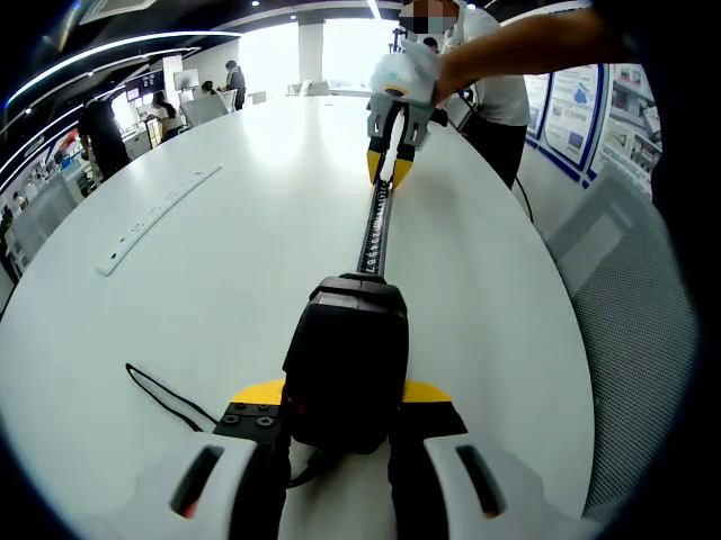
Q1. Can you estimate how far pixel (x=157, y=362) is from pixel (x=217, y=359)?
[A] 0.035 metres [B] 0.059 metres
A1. [B] 0.059 metres

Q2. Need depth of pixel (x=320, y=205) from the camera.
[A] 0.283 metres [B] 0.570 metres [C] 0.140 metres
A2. [A] 0.283 metres

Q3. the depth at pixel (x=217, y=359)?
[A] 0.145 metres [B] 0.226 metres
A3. [A] 0.145 metres

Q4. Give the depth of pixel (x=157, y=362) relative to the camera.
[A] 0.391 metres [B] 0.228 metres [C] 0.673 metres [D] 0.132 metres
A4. [D] 0.132 metres

